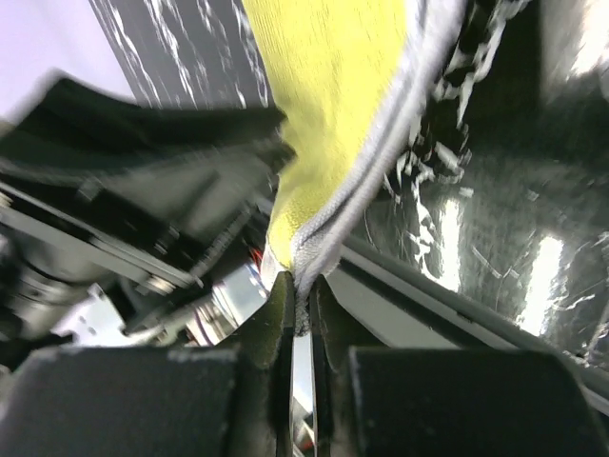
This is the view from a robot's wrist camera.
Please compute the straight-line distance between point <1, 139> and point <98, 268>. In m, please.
approx 0.079 m
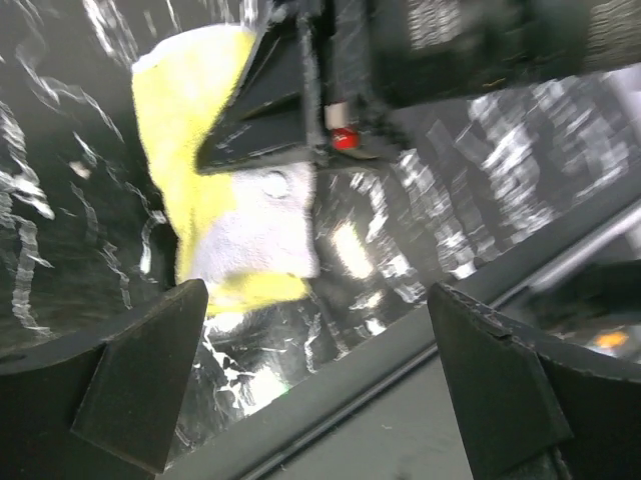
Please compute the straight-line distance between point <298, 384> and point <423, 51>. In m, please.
approx 0.230 m
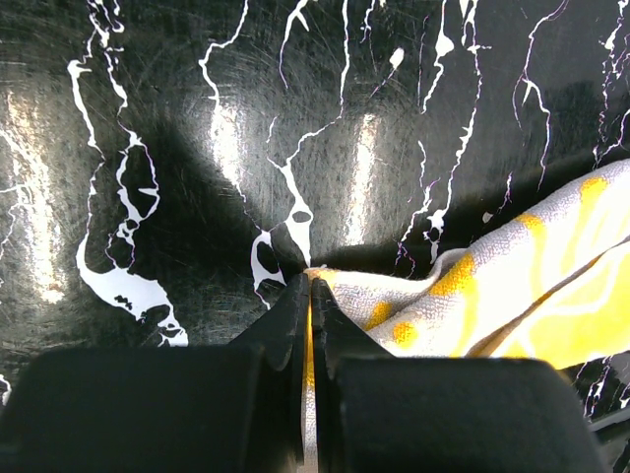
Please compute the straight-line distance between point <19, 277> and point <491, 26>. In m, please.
approx 0.184 m
